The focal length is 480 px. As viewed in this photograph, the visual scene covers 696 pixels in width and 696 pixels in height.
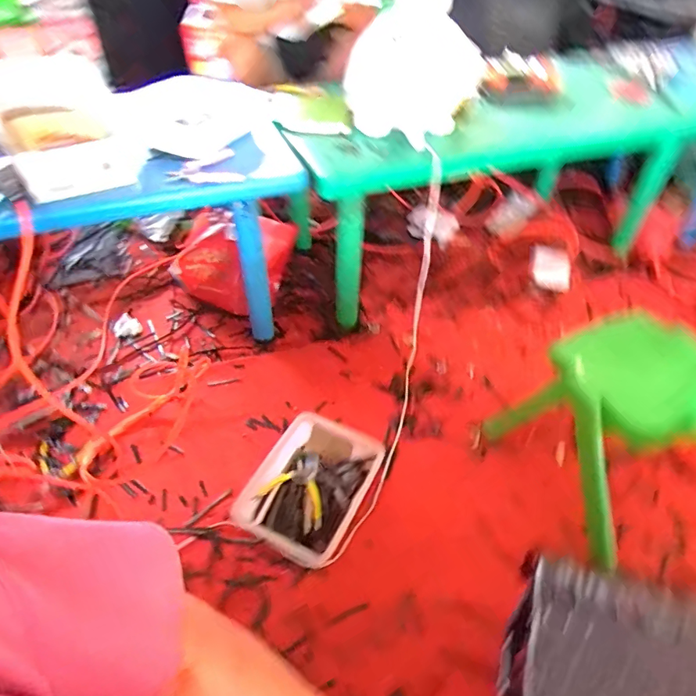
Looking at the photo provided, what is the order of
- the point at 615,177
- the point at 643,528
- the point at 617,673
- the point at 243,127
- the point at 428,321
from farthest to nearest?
1. the point at 615,177
2. the point at 428,321
3. the point at 243,127
4. the point at 643,528
5. the point at 617,673

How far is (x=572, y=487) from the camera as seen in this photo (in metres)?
0.931

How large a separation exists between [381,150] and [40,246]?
134.2cm

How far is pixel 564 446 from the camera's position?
3.671ft

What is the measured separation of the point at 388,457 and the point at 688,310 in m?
1.144

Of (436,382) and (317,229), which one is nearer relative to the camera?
(436,382)

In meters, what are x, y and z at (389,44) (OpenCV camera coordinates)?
(0.088, -0.654, 1.026)

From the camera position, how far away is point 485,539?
37.26 inches

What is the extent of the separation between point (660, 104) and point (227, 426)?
157.4cm

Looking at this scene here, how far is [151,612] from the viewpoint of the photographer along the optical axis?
306 millimetres

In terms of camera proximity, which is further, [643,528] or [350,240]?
[350,240]

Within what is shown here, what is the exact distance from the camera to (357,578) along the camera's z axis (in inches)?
36.20

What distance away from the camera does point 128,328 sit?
138.9 cm

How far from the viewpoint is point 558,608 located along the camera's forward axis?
1.492ft

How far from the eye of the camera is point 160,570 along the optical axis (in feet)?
1.070

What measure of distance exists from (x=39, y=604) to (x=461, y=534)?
864mm

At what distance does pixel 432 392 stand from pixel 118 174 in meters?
0.843

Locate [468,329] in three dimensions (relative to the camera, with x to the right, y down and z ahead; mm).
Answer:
(358, -55, 1424)

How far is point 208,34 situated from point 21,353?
0.987 metres

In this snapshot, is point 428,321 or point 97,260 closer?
point 428,321

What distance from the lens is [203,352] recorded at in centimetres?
133.4

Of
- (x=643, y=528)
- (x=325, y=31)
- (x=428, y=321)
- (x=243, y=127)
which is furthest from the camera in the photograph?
(x=325, y=31)

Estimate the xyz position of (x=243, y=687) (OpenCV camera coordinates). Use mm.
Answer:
(-76, 249, 349)
